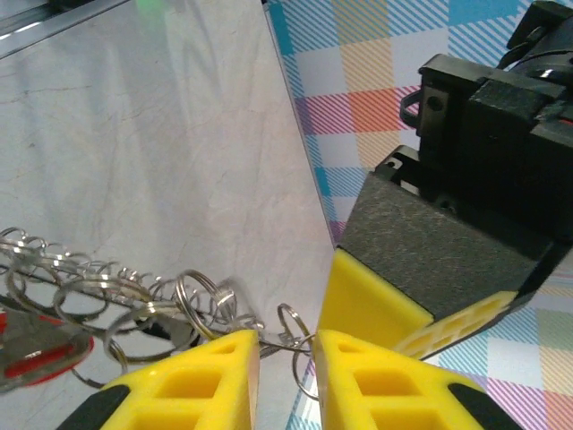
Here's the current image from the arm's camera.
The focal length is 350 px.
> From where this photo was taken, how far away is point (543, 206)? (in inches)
Estimated at 4.0 in.
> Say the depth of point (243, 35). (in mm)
Looks like 485 mm.
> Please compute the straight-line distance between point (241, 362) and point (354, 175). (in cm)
That's roughly 75.6 cm.
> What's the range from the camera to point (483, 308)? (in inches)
It's 4.1 in away.
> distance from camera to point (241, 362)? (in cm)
About 7.3 cm.
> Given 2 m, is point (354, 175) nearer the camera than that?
yep
